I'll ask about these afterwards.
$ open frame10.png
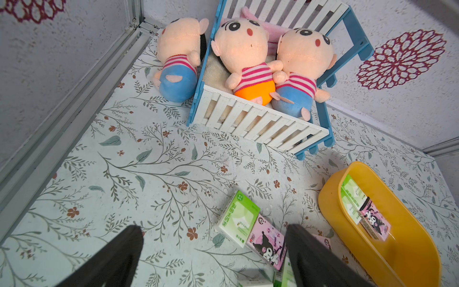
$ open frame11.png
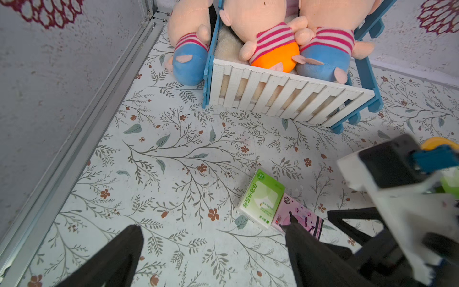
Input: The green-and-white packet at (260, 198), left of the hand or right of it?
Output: Right.
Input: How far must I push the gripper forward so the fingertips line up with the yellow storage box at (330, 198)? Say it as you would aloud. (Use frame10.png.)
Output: Nineteen centimetres.
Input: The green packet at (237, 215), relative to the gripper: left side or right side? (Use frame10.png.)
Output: Right.
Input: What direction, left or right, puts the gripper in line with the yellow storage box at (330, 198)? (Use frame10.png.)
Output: Right.
